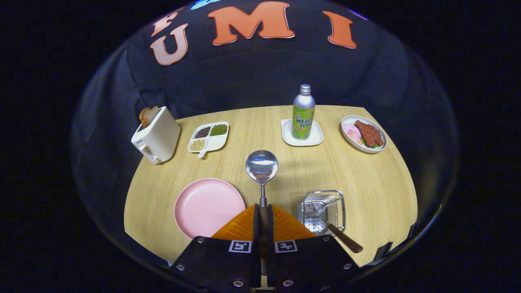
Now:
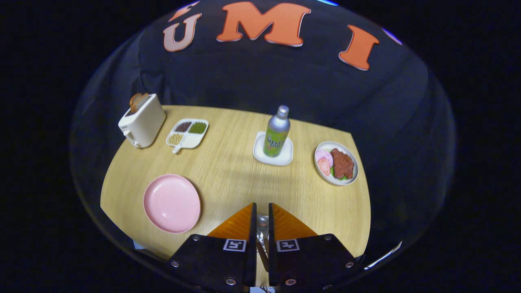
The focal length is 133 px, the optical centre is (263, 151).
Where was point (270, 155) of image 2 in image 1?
[301, 137]
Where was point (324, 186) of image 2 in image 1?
[361, 156]
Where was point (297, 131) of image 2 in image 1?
[317, 113]
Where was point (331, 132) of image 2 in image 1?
[346, 109]
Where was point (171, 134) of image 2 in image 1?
[192, 141]
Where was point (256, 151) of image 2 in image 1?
[286, 137]
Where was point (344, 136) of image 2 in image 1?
[359, 110]
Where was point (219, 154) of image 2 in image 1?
[249, 148]
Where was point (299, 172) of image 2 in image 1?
[334, 148]
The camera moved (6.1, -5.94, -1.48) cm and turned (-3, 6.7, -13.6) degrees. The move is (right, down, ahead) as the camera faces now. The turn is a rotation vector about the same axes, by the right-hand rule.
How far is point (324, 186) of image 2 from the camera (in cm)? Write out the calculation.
Match in image 1: (361, 156)
Lens distortion: too large to triangulate
Depth by eye ≈ 38.7 cm
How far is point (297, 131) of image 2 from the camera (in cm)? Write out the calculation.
Match in image 1: (317, 113)
Lens distortion: too large to triangulate
Depth by eye ≈ 52.4 cm
